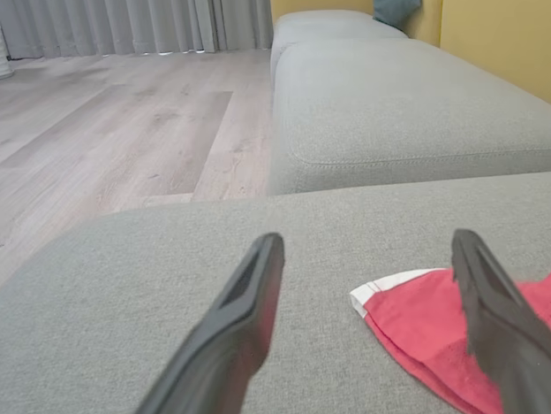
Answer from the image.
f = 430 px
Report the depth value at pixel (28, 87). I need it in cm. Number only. 288.0
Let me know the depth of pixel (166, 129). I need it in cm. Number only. 196.2
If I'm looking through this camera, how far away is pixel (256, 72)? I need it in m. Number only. 2.852
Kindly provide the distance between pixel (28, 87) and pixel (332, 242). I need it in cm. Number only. 301.9
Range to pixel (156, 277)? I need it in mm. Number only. 369
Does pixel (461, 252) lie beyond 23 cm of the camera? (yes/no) No
